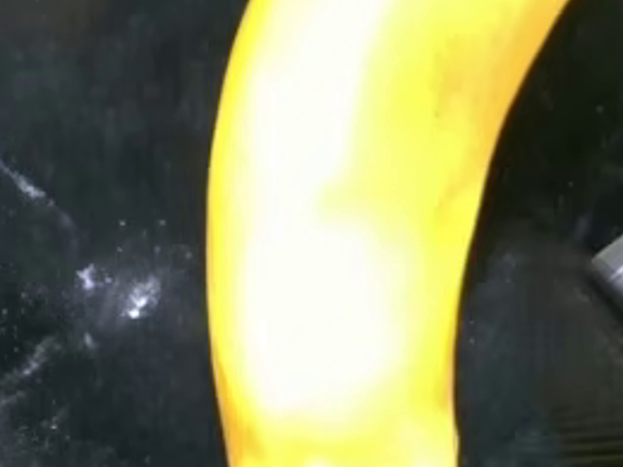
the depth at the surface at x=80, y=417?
It's 133 millimetres away.
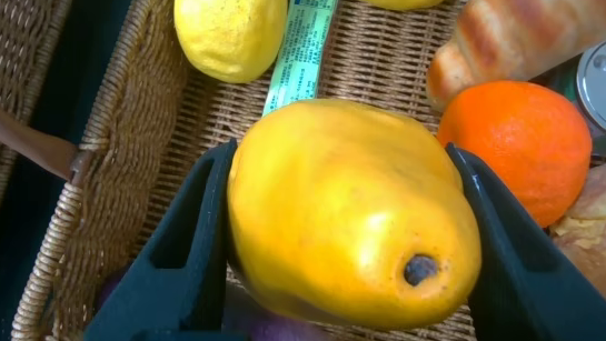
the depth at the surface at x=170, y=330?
It's 69 millimetres away.
